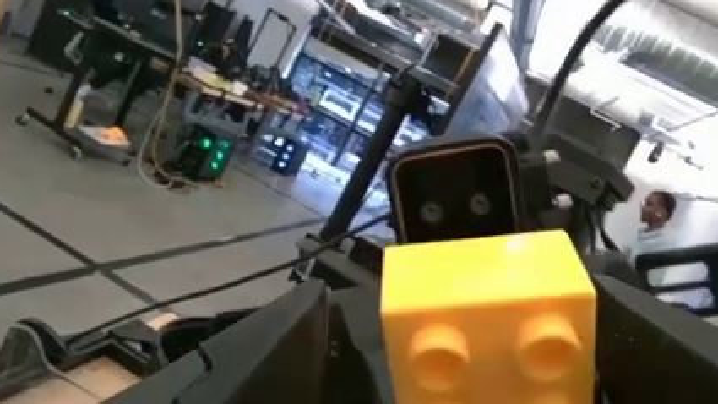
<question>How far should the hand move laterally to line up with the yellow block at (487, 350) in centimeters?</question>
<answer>Best guess: 0.4 centimetres to the right.</answer>
